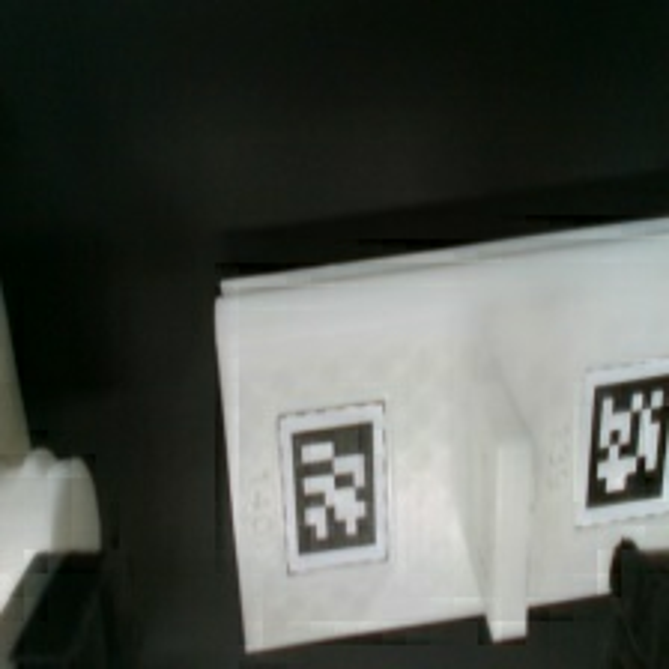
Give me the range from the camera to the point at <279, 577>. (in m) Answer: 0.121m
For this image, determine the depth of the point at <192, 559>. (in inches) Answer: 5.2in
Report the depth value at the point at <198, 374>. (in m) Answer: 0.121m
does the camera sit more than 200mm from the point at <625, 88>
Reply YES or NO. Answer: NO
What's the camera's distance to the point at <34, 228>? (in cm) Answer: 11.2cm
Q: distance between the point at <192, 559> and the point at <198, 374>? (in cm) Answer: 3.2cm
